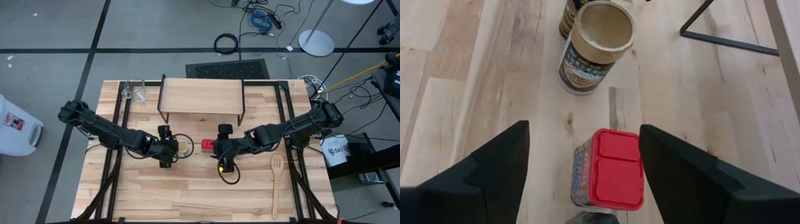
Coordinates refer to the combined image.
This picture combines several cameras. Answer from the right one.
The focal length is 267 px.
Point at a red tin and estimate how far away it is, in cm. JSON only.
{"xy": [609, 169], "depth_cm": 22.7}
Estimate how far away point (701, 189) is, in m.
0.07
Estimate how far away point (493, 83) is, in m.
0.33
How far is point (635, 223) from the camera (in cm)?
29.0
